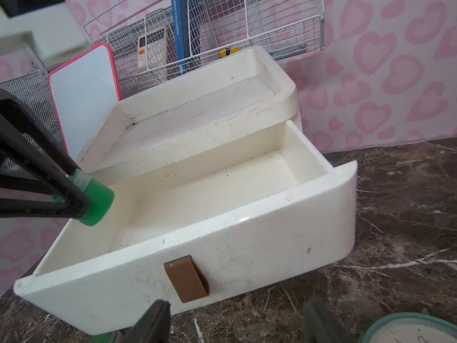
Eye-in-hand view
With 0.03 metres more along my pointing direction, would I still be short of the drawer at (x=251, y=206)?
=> yes
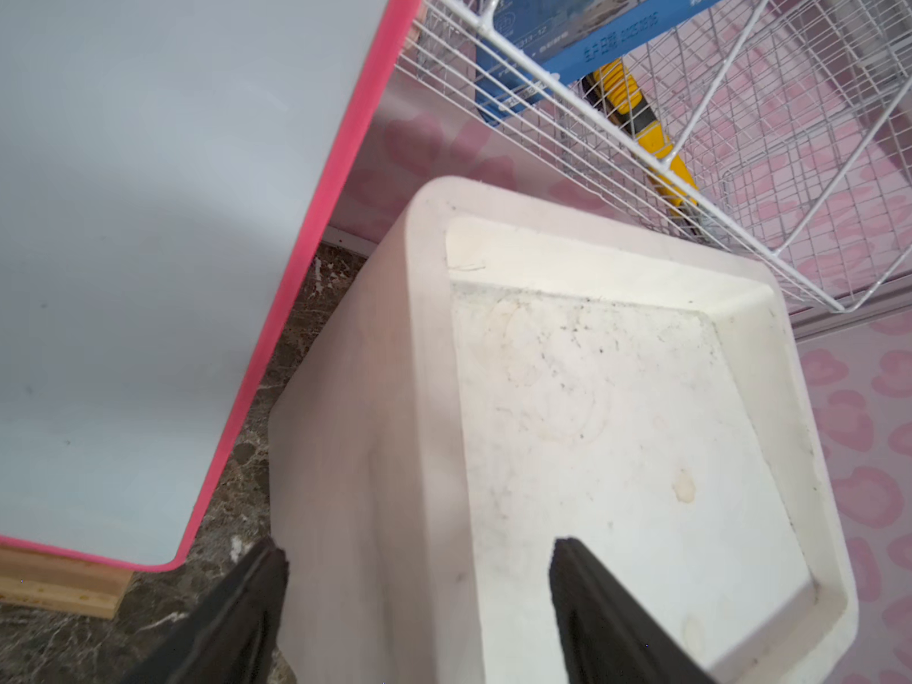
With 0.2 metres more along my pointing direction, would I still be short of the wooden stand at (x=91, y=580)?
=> no
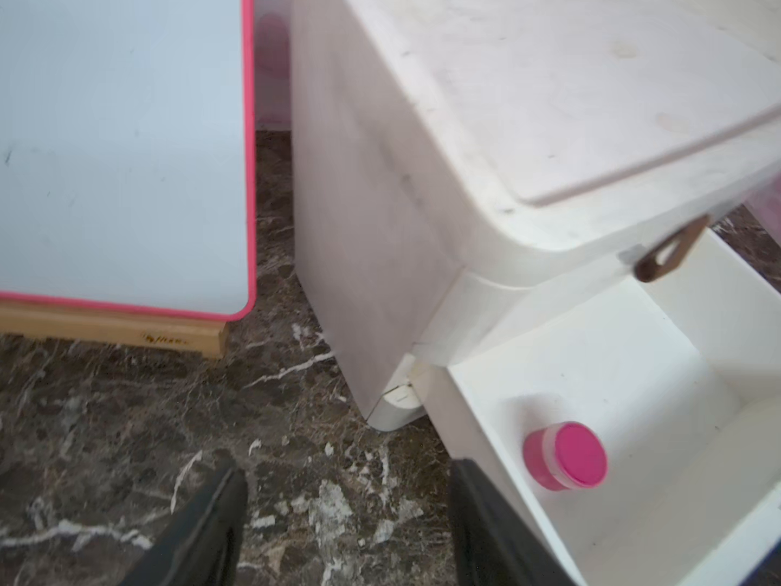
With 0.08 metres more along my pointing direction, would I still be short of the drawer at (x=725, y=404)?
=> yes
